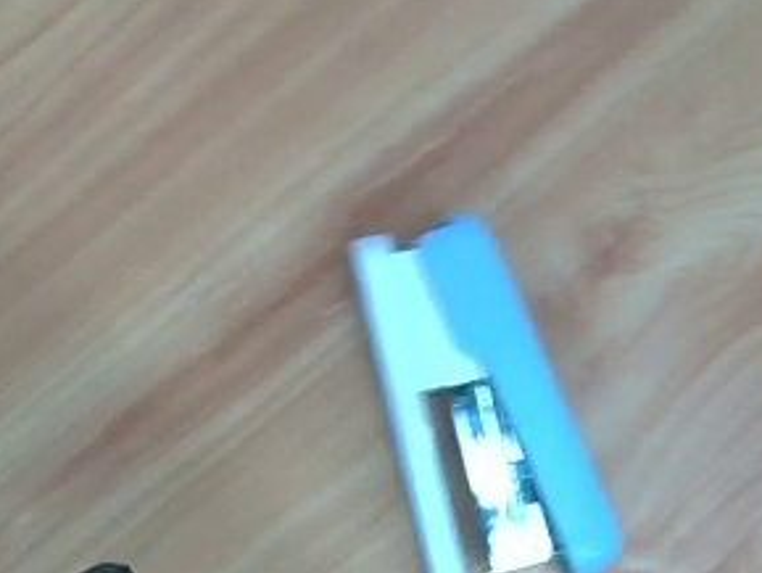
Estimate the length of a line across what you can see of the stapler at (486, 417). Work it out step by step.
Actual size ~ 9.3 cm
Opposite edges: (434, 229), (527, 565)
Apparent size = sqrt((527 - 434)**2 + (565 - 229)**2) = 349 px
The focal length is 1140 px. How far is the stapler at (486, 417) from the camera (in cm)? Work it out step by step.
Depth = focal length * actual size / apparent size = 1140 * 9.3 / 349 = 30.4 cm
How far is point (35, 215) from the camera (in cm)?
31.2
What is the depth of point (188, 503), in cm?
31.5
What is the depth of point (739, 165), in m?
0.34
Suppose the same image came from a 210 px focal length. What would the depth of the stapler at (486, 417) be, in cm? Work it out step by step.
Depth = focal length * actual size / apparent size = 210 * 9.3 / 349 = 5.6 cm
